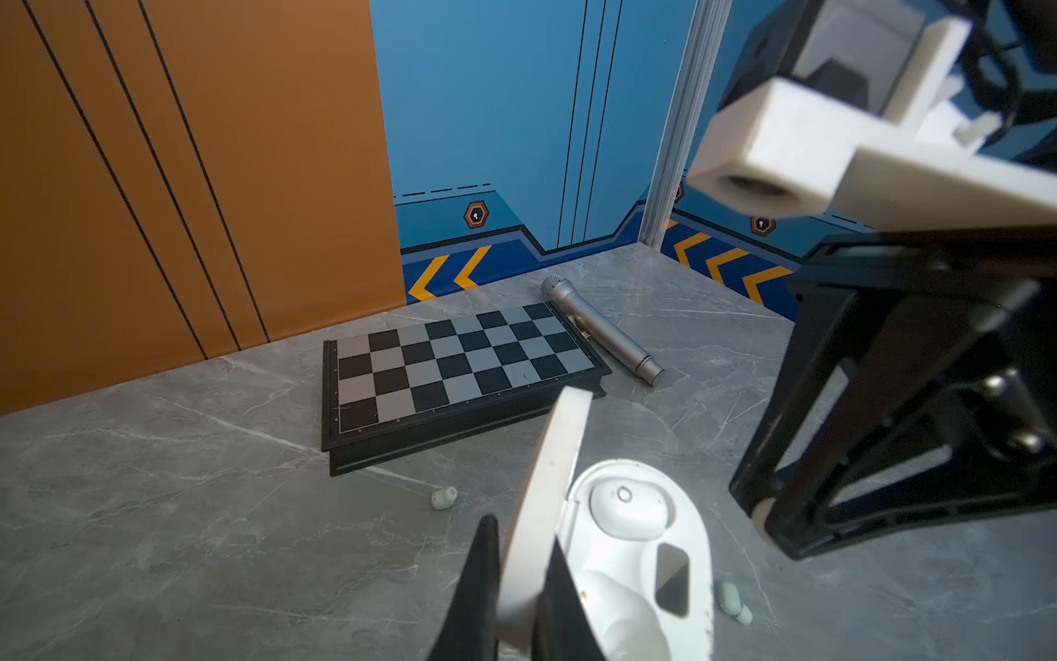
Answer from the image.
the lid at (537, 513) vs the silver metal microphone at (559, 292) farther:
the silver metal microphone
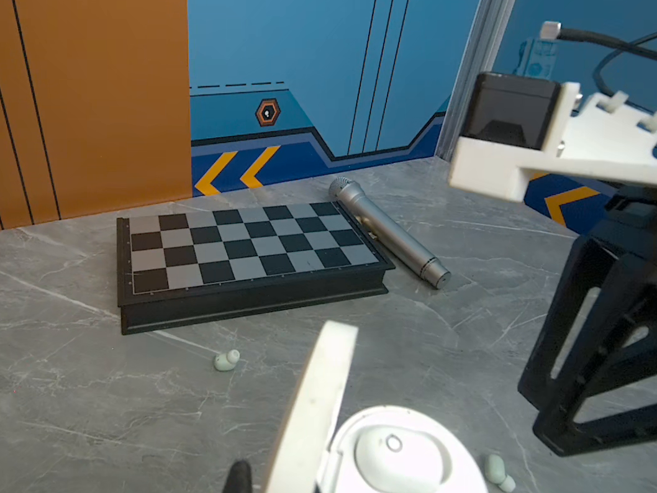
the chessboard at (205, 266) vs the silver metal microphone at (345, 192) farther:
the silver metal microphone
